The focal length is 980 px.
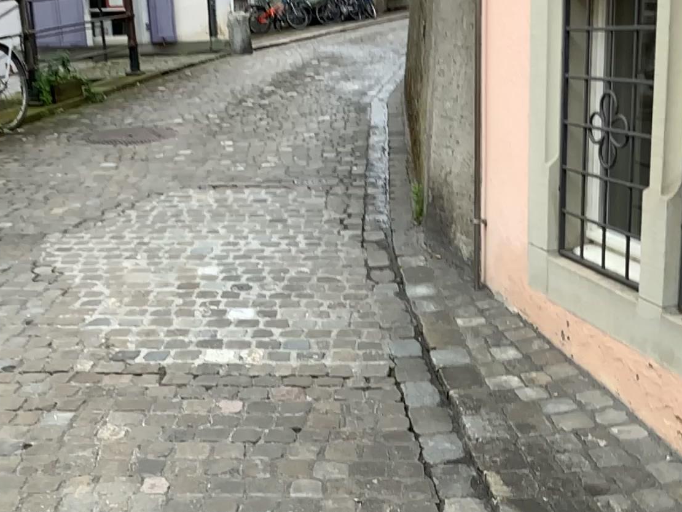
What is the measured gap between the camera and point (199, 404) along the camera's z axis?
301 centimetres

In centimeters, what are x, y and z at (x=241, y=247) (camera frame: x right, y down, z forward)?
(-45, -4, 443)

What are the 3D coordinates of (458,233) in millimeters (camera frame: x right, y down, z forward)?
(493, -94, 4143)

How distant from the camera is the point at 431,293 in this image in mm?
3744

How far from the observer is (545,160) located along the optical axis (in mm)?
3286

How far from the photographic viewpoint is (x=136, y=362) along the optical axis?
10.8 ft

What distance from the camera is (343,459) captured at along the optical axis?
8.86ft

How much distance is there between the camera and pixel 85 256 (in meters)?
4.37

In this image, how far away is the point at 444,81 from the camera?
13.9ft

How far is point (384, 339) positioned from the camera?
3.41 meters

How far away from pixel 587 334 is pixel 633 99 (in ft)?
2.37

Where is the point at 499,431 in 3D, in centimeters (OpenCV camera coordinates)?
(44, 49, 275)

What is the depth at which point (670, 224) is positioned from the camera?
104 inches
